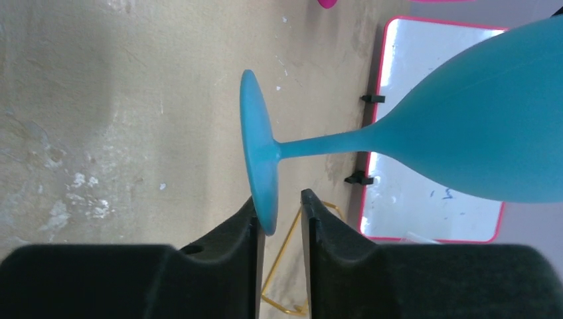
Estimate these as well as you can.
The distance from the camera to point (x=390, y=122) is 0.129 m.
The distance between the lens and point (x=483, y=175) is 0.114 m.
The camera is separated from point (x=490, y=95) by 0.105 m.
